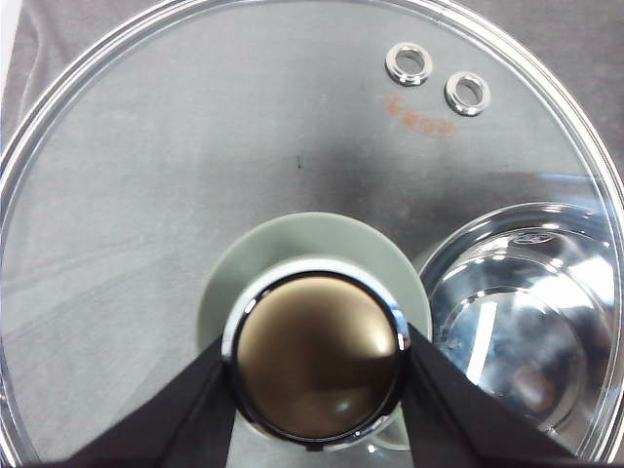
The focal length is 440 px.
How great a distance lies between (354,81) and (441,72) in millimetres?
107

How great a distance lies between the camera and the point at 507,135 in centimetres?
52.3

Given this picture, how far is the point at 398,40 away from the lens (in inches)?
22.10

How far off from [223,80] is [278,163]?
0.133m

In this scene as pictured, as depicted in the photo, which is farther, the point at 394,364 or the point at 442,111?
the point at 442,111

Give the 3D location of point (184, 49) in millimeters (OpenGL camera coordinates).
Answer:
(-171, 236, -566)

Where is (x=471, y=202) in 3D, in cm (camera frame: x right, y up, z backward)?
(17.2, 3.7, -50.0)

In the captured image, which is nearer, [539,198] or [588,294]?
[588,294]

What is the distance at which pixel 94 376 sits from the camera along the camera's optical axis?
17.93 inches

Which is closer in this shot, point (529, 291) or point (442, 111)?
point (529, 291)

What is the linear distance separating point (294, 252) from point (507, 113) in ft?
1.618

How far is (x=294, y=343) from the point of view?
101 millimetres

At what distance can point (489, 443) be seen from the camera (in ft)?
0.230

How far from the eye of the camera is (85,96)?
55.0 cm

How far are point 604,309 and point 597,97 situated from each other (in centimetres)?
27.5

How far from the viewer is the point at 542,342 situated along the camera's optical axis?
16.90 inches

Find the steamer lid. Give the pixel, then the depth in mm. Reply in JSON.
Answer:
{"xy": [196, 146], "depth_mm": 527}

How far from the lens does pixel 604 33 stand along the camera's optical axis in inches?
22.04
